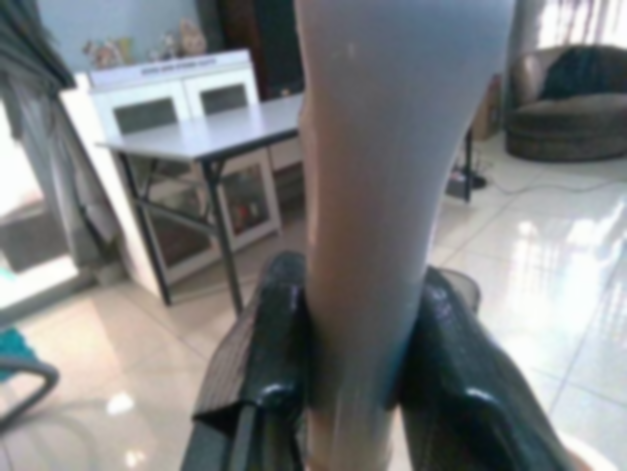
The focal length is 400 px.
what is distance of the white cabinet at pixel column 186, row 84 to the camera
1.40 meters
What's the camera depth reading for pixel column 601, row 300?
1.19 meters
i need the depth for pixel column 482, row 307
1.24 meters
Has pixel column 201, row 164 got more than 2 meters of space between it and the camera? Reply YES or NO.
NO
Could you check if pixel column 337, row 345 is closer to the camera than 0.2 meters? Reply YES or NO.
YES
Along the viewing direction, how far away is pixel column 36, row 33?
1.28 meters
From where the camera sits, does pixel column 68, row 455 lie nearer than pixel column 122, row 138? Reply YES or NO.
YES
